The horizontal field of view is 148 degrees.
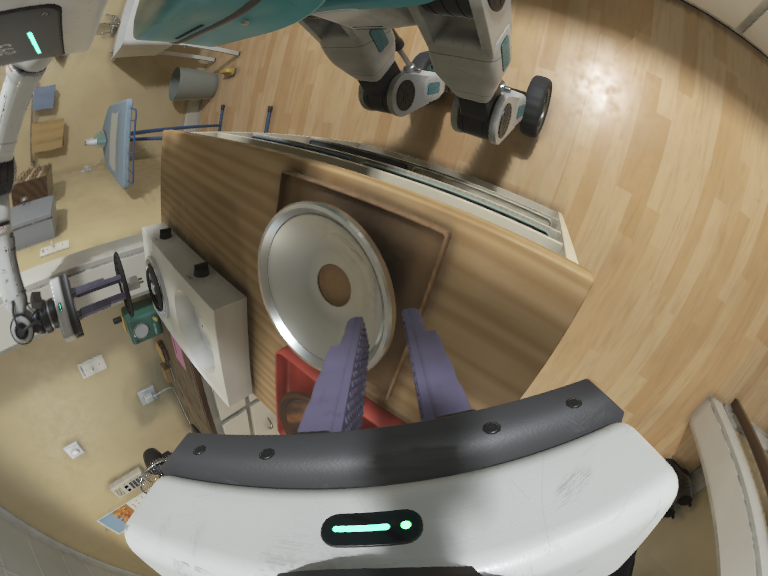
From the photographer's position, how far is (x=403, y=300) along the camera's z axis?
284 millimetres

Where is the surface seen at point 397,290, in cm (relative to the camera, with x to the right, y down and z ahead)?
(1.3, 0.2, 28.5)

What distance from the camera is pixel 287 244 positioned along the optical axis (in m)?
0.320

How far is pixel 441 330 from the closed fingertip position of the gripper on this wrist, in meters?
0.089

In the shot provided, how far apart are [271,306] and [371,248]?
0.588 feet

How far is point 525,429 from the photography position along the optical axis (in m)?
0.060

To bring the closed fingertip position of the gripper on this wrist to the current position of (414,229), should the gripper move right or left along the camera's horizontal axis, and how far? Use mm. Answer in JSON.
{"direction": "right", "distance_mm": 26}

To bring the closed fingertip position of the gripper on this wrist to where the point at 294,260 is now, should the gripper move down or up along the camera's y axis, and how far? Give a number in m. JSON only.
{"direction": "up", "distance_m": 0.060}

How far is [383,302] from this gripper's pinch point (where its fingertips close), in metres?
0.055

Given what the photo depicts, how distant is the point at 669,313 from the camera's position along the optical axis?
72.2 centimetres

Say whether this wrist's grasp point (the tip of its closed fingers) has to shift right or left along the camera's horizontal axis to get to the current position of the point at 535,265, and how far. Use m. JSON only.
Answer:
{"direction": "right", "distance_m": 0.117}

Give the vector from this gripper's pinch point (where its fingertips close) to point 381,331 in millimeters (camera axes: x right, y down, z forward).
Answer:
(-3, 11, 64)

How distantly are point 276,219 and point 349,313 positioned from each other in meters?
0.129

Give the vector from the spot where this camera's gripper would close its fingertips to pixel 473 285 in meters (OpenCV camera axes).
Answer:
(0.075, -0.031, 0.039)

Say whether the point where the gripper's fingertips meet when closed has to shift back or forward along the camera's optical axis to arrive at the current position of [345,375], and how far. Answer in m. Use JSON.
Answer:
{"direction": "back", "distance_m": 0.080}

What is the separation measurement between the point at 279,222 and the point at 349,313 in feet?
0.410

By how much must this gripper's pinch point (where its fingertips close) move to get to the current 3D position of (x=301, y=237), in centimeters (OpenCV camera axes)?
(-9.0, -8.3, 10.4)

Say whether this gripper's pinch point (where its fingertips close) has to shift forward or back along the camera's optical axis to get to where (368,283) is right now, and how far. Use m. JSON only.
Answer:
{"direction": "forward", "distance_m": 0.080}

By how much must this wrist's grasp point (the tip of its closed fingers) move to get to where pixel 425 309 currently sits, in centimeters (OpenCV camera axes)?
(3.8, -0.8, 7.2)

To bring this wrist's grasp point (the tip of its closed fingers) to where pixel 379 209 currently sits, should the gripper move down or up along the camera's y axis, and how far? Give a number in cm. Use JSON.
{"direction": "up", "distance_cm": 10.1}
